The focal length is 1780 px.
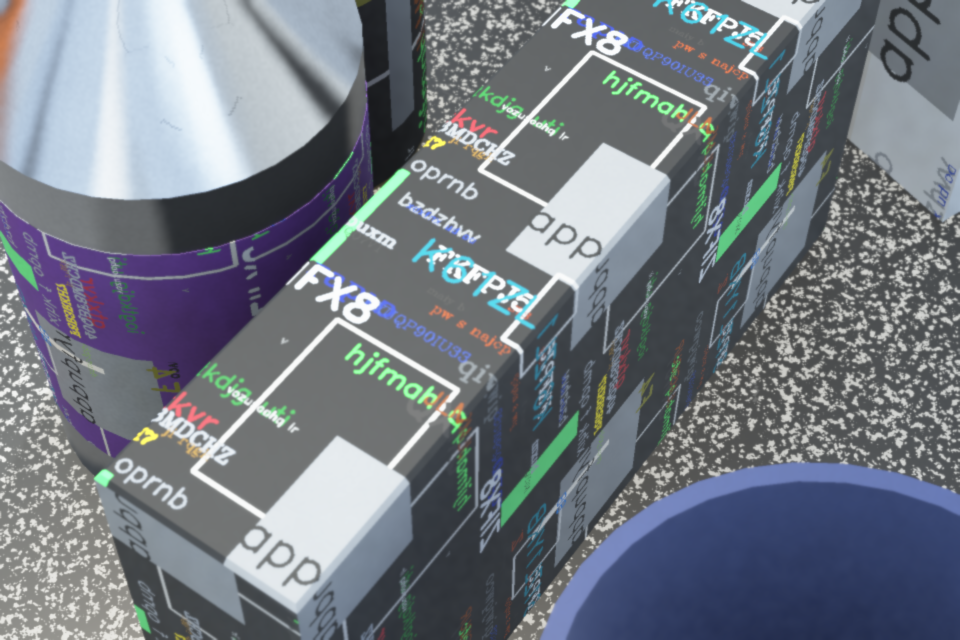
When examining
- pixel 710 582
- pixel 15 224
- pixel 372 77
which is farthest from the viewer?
pixel 372 77

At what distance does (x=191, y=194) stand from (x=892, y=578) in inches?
4.64

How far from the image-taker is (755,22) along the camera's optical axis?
0.30 meters

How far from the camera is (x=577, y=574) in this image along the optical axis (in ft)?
0.76

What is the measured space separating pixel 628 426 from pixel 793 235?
0.07m

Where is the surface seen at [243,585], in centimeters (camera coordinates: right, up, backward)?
(-3.2, -3.6, -23.9)

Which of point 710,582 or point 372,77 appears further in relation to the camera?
point 372,77

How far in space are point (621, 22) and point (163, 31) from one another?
0.261ft

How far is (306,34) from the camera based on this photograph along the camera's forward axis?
0.917 ft

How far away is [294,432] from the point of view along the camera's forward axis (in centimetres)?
25.0

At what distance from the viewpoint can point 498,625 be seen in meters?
0.32

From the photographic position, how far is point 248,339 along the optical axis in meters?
0.26

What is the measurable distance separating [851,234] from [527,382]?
14.5 centimetres

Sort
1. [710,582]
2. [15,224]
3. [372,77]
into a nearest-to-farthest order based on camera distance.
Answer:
[710,582], [15,224], [372,77]

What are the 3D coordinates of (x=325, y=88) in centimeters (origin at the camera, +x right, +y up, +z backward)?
(-2.4, 3.6, -28.1)

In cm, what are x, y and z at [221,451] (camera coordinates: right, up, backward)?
(-3.6, -1.8, -24.8)

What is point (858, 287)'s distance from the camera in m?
0.38

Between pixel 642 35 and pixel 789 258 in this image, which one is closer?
pixel 642 35

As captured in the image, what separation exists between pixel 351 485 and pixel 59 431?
0.13 metres

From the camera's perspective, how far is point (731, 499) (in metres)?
0.24

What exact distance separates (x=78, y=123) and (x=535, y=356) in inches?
3.04

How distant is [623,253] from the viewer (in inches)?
10.94
